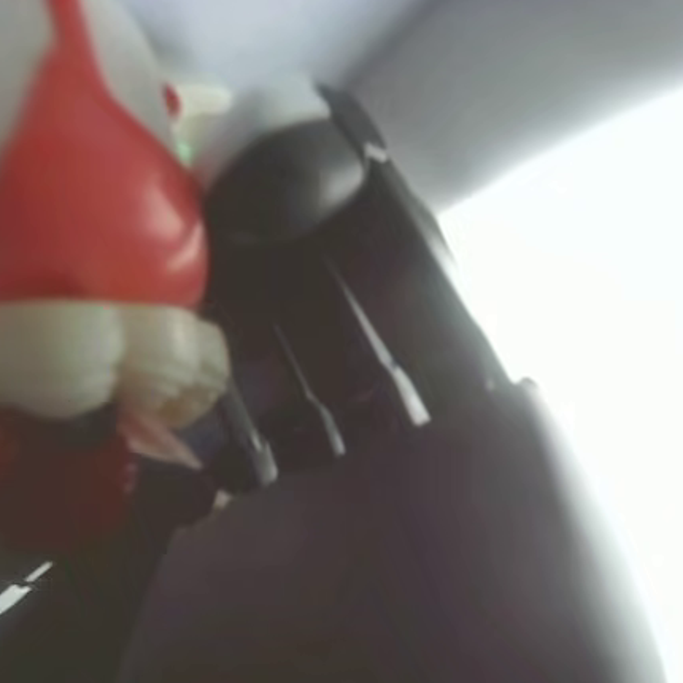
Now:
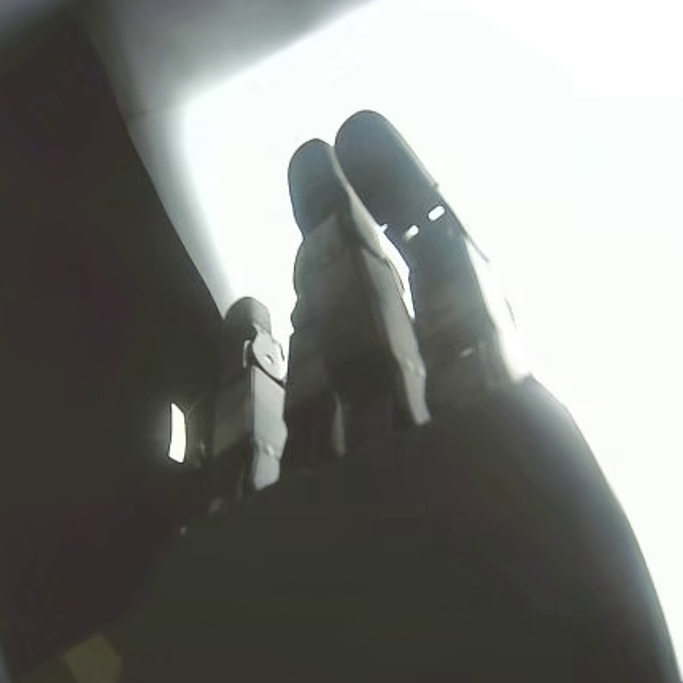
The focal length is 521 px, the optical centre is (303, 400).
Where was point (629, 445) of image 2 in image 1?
out of view
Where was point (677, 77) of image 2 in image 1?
out of view
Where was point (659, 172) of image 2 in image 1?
out of view
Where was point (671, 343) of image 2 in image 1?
out of view
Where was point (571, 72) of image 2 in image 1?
out of view
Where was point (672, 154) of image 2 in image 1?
out of view
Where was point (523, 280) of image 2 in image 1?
out of view
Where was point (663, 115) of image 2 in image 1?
out of view
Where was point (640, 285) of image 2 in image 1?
out of view
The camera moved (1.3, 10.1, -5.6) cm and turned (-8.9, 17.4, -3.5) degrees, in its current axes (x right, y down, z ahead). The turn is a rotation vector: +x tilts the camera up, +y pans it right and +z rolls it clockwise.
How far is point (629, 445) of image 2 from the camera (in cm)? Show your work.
Match in image 1: out of view, so can't triangulate
Estimated depth ≈ 44.2 cm
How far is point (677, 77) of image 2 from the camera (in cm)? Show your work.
Match in image 1: out of view, so can't triangulate
Estimated depth ≈ 30.8 cm
